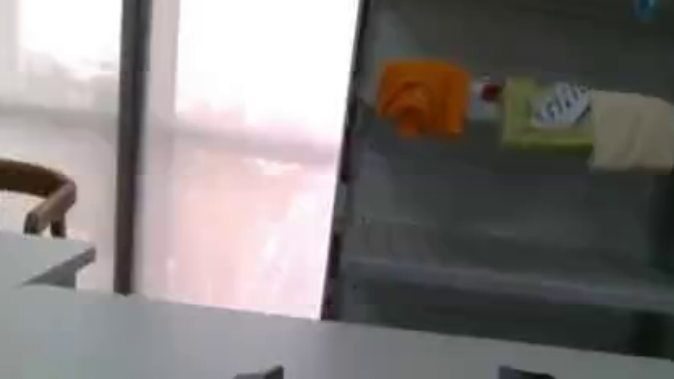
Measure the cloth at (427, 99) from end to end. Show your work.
Physical size ≈ 18.2 cm
Opposite edges: (378, 99), (467, 99)
Apparent size = 467 - 378 = 89 px
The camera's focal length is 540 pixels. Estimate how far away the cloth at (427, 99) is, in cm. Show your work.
Distance from the camera = focal length × physical size / apparent size = 540 × 18.2 / 89 = 110.4 cm
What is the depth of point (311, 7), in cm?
158.6
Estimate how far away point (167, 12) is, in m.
1.637
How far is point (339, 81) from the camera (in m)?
1.622
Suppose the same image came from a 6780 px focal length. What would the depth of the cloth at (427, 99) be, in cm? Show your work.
Distance from the camera = focal length × physical size / apparent size = 6780 × 18.2 / 89 = 1386.5 cm
